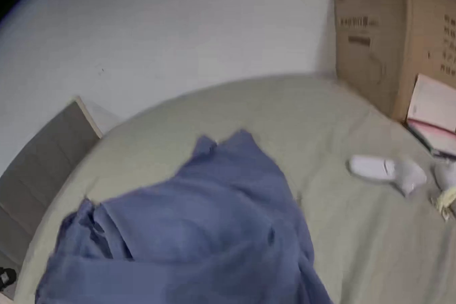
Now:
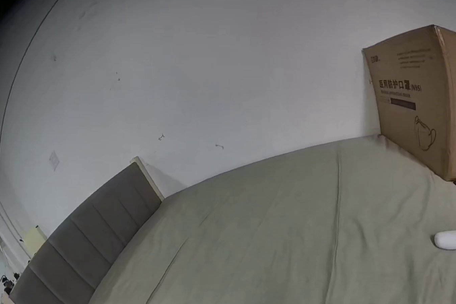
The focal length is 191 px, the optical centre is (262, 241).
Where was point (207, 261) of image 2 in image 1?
[111, 187]
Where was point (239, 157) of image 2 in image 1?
[177, 87]
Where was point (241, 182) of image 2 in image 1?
[170, 111]
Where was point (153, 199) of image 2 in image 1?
[91, 137]
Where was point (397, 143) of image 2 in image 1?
[349, 82]
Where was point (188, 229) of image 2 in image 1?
[109, 160]
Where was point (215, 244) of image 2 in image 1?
[123, 170]
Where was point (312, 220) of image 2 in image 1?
[214, 139]
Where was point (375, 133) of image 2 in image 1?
[329, 72]
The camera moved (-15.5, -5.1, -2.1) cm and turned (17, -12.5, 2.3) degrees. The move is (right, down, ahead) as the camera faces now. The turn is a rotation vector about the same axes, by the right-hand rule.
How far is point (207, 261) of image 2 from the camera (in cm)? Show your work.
In image 1: (111, 187)
Lens distortion: too large to triangulate
Depth ≈ 51.6 cm
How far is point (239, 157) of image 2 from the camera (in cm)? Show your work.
In image 1: (177, 87)
Lens distortion: too large to triangulate
Depth ≈ 106.2 cm
